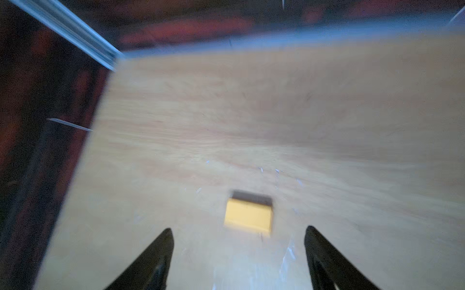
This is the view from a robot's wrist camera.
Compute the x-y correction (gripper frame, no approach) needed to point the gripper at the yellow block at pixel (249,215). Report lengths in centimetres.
It's 1.8cm to the right and 9.3cm down in the gripper's frame.
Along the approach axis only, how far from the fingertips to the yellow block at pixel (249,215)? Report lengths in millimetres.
It's 94mm.
